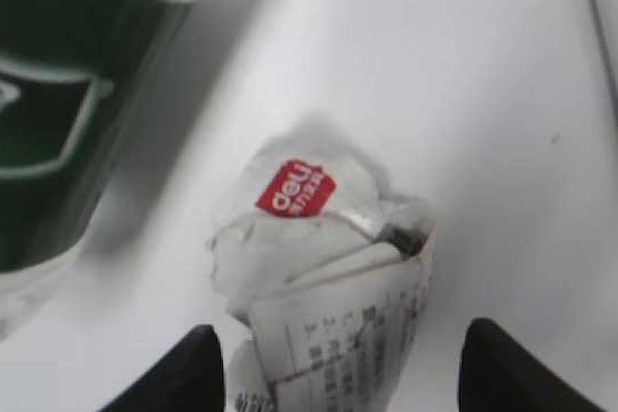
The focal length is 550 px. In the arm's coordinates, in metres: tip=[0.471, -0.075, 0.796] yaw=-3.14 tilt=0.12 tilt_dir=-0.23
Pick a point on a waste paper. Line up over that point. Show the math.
Waste paper: at (324, 327)
Going straight down, the gripper lands at: (343, 366)
Offset right in the picture ≈ -0.004 m
Offset up in the picture ≈ 0.014 m
Picture right, in the arm's axes = (cos(yaw), sin(yaw)) = (cos(-3.14), sin(-3.14)) = (-1.000, -0.002)
Picture up, in the arm's axes = (-sin(yaw), cos(yaw)) = (0.002, -1.000)
Move = offset right * picture right + offset up * picture up = -0.004 * (-1.000, -0.002) + 0.014 * (0.002, -1.000) = (0.004, -0.014) m
New position = tip + move = (0.471, -0.075) + (0.004, -0.014) = (0.475, -0.089) m
Length of the move = sqrt(0.004^2 + (-0.014)^2) = 0.015 m
Already lined up (within 0.02 m)? 0.015 < 0.02, so yes
